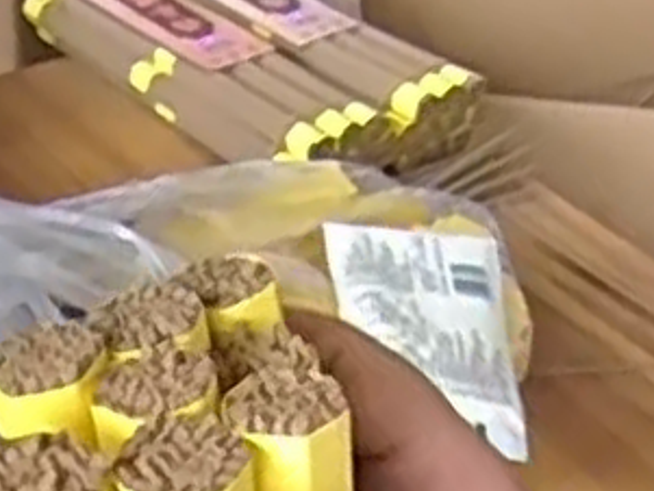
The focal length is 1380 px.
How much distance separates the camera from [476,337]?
686 mm

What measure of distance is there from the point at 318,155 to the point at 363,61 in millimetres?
111

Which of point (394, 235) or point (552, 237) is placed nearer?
point (394, 235)

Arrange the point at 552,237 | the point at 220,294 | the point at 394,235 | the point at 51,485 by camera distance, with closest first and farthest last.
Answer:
the point at 51,485 → the point at 220,294 → the point at 394,235 → the point at 552,237

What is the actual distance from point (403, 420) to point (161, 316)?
0.06m

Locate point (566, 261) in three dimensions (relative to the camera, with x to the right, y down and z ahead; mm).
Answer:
(143, 10, 830)

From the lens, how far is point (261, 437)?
0.765ft

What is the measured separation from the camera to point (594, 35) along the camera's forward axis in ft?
4.88

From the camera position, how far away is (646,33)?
4.799 ft

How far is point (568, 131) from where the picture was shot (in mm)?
1081

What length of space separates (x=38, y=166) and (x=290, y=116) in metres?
0.17

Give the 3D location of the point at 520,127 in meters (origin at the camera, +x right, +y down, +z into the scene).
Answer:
(0.152, -0.093, 1.089)

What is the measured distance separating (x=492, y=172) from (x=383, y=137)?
0.08m

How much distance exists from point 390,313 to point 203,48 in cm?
31.4

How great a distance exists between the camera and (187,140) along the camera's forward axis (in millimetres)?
935

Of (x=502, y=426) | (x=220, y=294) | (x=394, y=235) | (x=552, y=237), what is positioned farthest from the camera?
(x=552, y=237)

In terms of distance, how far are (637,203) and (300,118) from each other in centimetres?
34.5

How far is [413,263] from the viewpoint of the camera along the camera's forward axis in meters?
0.72

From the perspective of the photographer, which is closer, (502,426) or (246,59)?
(502,426)

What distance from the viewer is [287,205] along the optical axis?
75.1 centimetres

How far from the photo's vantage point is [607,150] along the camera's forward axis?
1080 mm

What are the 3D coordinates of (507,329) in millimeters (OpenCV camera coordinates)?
(91, 42, 704)
